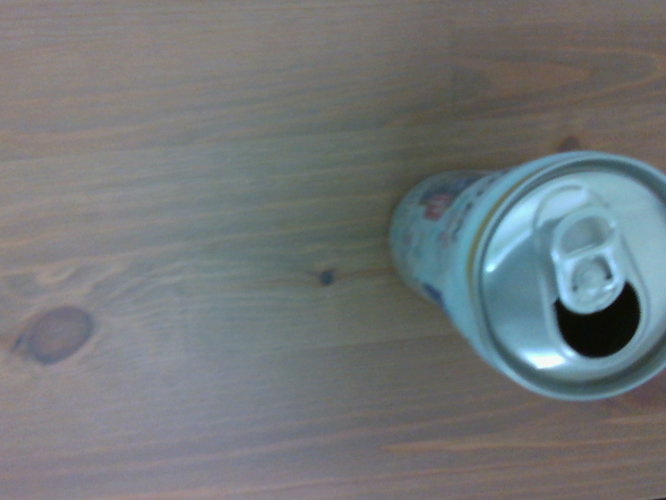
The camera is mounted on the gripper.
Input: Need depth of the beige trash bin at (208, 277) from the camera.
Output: I can't see the beige trash bin here.
